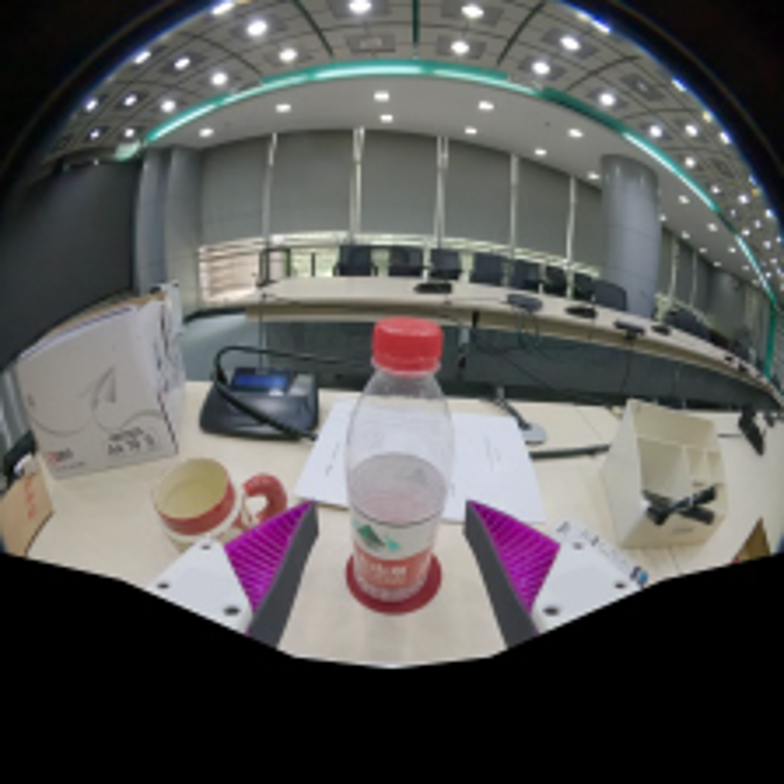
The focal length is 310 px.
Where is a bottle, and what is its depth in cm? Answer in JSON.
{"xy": [400, 439], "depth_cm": 14.6}
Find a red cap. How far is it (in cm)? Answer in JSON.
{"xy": [397, 344], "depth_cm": 13.5}
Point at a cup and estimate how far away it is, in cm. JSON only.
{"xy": [197, 498], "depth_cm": 19.8}
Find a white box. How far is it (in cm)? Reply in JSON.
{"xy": [652, 435], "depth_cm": 32.1}
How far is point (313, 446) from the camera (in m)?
0.42
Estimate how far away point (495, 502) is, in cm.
32.5
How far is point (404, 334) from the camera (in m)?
0.13
